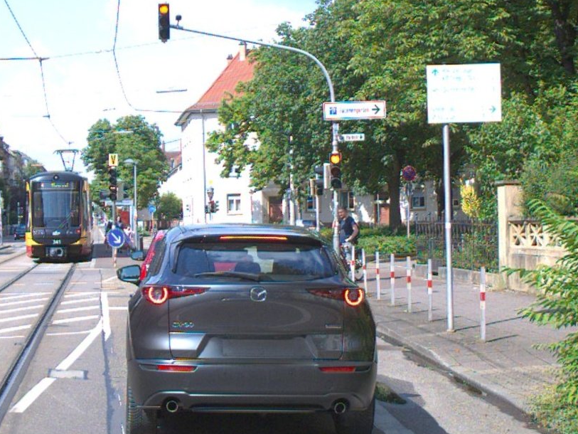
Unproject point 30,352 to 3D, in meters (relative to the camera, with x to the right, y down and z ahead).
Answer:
(-3.05, 1.53, 13.40)

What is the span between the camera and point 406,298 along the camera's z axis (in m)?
22.1

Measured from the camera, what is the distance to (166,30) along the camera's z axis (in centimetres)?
2711

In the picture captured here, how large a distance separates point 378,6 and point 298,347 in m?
29.1

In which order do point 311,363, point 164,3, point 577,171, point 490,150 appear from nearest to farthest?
point 311,363 → point 577,171 → point 490,150 → point 164,3

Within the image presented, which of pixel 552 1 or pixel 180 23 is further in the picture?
pixel 552 1

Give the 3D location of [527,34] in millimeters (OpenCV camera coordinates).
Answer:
(7786, -5700, 38349)

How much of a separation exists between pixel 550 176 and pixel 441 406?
1180 centimetres

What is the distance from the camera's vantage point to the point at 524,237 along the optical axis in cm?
2236

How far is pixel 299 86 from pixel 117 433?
131 ft

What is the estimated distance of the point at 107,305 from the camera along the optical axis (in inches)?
847

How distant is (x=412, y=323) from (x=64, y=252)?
93.4ft

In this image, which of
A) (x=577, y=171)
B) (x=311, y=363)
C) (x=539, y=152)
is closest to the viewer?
(x=311, y=363)

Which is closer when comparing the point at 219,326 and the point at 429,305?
the point at 219,326

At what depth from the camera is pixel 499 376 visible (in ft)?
39.9

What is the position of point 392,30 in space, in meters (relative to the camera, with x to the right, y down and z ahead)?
(3.36, -5.81, 37.82)

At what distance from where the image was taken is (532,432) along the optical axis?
923cm

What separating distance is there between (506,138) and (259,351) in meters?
16.7

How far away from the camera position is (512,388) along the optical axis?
11348 millimetres

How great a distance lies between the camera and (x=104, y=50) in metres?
30.6

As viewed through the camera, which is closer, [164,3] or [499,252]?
[499,252]

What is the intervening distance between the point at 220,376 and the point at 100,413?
215 centimetres

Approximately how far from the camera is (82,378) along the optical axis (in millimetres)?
11422
